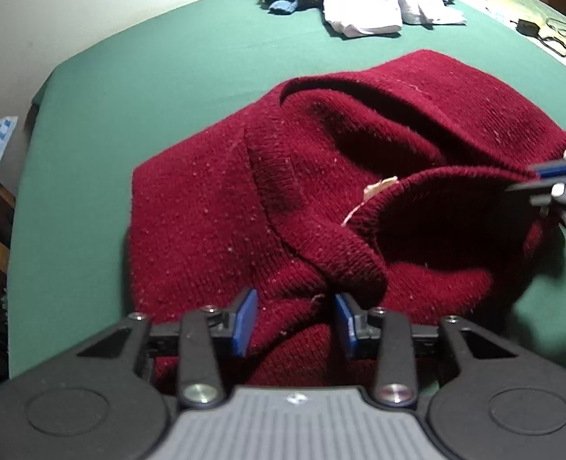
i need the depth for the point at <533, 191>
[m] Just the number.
0.135
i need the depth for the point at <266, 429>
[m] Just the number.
0.054
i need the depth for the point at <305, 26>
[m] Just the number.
0.407
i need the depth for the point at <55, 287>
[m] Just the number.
0.234
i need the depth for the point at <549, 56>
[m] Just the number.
0.335
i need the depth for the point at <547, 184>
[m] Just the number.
0.125
